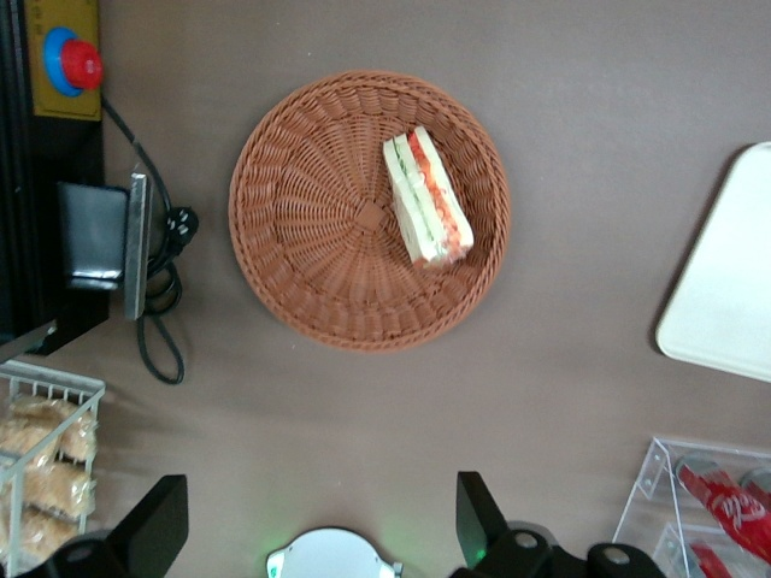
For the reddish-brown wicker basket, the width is 29 cm.
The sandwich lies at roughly 43 cm from the camera.
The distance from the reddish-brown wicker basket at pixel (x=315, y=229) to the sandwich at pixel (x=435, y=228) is 15 cm.
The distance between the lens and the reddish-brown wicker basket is 52 cm.
